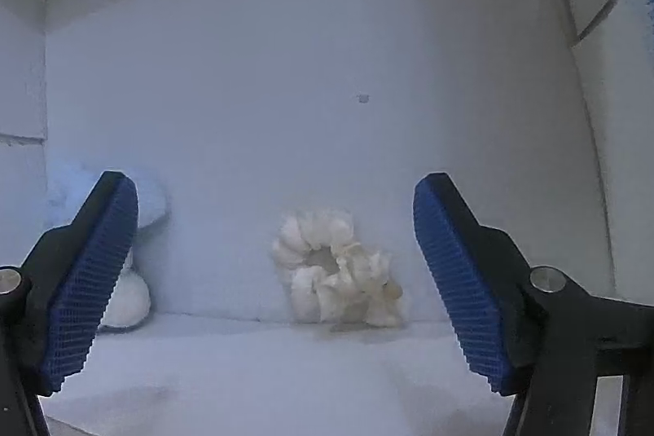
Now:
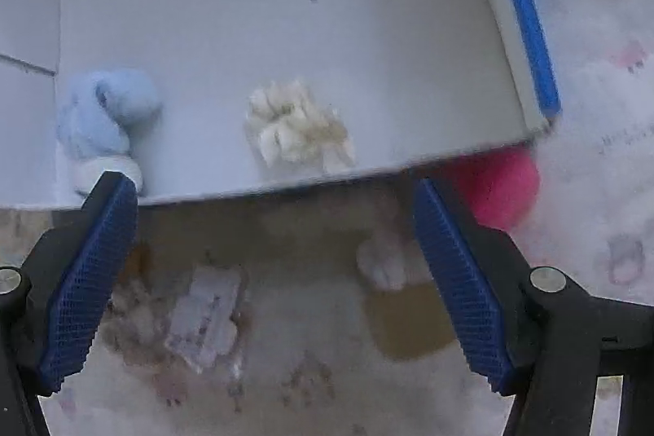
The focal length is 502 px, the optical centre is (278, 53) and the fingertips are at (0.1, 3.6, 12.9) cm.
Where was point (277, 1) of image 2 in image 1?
[314, 91]
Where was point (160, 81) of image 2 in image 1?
[166, 177]
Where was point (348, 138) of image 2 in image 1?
[402, 294]
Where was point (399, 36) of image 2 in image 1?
[474, 157]
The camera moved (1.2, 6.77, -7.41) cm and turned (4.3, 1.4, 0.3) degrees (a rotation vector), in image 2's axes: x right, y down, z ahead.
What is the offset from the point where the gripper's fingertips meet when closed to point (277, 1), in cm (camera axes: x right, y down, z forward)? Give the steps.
Match in image 1: (314, 91)
Lens distortion: small
Without the rotation = (314, 91) rotated by (-4.3, -1.4, -0.3) degrees = (302, 129)
Parallax in y = 129 - 1 = 128 px
Pixels from centre = 129 - 53 = 76 px
Depth = (focal length * move down - pixels from centre * move ahead) / parallax = (502 * 6.77 - 76 * (-7.41)) / 128 = (3398.54 - (-563.16)) / 128 = 3961.7 / 128 = 31.0 cm
Right of the camera = (x - centre x) * depth / focal length = (277 - 278) * 31.0 / 502 = -0.1 cm
Down from the camera = (y - centre y) * depth / focal length = (1 - 53) * 31.0 / 502 = -3.2 cm
Offset = (right, down, depth) - fingertips = (-0.1, -3.2, 31.0) - (0.1, 3.6, 12.9) = (-0.2, -6.8, 18.1) cm
Would the fingertips close on that exact spot? no
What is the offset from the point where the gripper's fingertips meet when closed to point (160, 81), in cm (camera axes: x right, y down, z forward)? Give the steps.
Match in image 1: (166, 177)
Lens distortion: small
Without the rotation = (166, 177) rotated by (-4.3, -1.4, -0.3) degrees = (151, 219)
Parallax in y = 219 - 81 = 138 px
Pixels from centre = 219 - 53 = 166 px
Depth = (focal length * move down - pixels from centre * move ahead) / parallax = (502 * 6.77 - 166 * (-7.41)) / 138 = (3398.54 - (-1230.06)) / 138 = 4628.6 / 138 = 33.5 cm
Right of the camera ~ -8.1 cm
Down from the camera ~ 1.9 cm
Offset = (right, down, depth) - fingertips = (-8.1, 1.9, 33.5) - (0.1, 3.6, 12.9) = (-8.2, -1.7, 20.6) cm
Would the fingertips close on that exact spot? no
